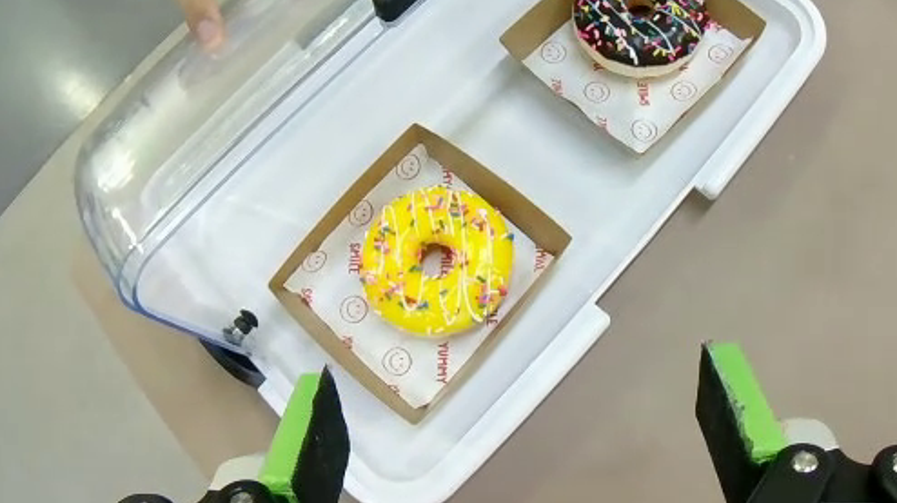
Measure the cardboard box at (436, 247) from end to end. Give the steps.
True size: about 15.0 cm
Endpoints: (339, 363), (497, 176)
Size in pixels = sqrt((497 - 339)^2 + (363 - 176)^2) = 245 px
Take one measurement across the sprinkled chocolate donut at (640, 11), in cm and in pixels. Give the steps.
True size: about 8.8 cm
Endpoints: (575, 5), (702, 26)
Size in pixels = sqrt((702 - 575)^2 + (26 - 5)^2) = 129 px
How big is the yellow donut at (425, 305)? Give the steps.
True size: about 8.9 cm
Endpoints: (362, 261), (511, 261)
Size in pixels = 511 - 362 = 149 px
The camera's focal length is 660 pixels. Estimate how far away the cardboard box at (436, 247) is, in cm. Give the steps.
Distance from the camera = focal length * true size / size in pixels = 660 * 15.0 / 245 = 40.4 cm
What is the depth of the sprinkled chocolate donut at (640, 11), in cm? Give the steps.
Distance from the camera = focal length * true size / size in pixels = 660 * 8.8 / 129 = 45.0 cm
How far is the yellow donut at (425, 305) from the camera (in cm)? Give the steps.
Distance from the camera = focal length * true size / size in pixels = 660 * 8.9 / 149 = 39.4 cm
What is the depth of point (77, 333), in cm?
135.1
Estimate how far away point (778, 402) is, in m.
0.365
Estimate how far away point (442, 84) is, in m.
0.463
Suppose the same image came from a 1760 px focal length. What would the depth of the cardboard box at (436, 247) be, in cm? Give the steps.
Distance from the camera = focal length * true size / size in pixels = 1760 * 15.0 / 245 = 107.8 cm
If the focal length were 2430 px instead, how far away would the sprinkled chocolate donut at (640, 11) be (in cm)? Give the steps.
Distance from the camera = focal length * true size / size in pixels = 2430 * 8.8 / 129 = 165.8 cm
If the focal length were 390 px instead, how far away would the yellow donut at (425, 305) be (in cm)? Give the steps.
Distance from the camera = focal length * true size / size in pixels = 390 * 8.9 / 149 = 23.3 cm
